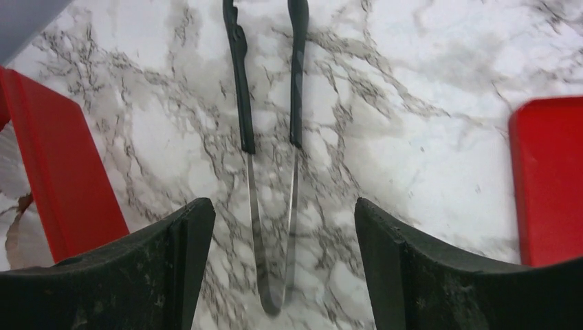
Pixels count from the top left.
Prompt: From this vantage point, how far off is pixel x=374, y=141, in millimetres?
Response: Close to 217 millimetres.

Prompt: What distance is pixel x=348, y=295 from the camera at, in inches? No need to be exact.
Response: Depth: 8 inches.

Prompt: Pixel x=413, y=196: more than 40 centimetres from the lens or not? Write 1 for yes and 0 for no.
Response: 0

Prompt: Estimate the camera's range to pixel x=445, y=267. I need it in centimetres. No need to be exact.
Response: Pixel x=445, y=267 sits about 6 centimetres away.

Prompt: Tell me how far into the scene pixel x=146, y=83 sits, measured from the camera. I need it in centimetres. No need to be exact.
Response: Roughly 26 centimetres from the viewpoint.

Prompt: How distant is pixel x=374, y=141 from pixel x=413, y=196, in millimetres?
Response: Estimated: 47 millimetres.

